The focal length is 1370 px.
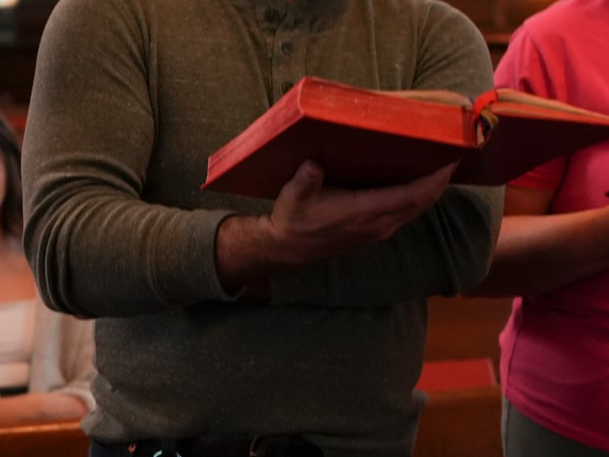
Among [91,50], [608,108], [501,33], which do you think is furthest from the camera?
[501,33]

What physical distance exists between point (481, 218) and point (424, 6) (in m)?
0.22

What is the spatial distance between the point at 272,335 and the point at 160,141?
7.6 inches

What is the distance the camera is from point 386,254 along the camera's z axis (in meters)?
1.17

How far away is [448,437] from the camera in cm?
230

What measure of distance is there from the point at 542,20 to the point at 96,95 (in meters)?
0.63

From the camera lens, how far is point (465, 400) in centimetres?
230

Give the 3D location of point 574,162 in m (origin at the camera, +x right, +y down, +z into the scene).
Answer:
(0.31, -0.07, 1.55)

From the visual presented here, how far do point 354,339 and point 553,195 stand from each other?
0.47 m

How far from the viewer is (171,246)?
106 centimetres

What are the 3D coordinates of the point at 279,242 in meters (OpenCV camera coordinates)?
(-0.02, 0.01, 1.03)

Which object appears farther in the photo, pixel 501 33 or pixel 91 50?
pixel 501 33

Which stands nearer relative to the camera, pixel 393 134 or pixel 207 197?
pixel 393 134

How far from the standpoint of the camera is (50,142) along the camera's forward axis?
1.15 m

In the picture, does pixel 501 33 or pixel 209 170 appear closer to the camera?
pixel 209 170

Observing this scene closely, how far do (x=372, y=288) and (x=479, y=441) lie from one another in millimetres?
1243

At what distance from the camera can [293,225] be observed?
102 cm

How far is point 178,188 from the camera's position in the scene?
1.18m

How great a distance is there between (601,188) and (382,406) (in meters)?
0.46

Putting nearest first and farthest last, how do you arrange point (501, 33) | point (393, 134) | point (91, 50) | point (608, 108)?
1. point (393, 134)
2. point (91, 50)
3. point (608, 108)
4. point (501, 33)

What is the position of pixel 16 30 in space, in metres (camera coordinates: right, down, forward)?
(-2.52, -1.73, 12.01)

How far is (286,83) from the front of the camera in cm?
119

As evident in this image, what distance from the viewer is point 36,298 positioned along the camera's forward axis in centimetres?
284
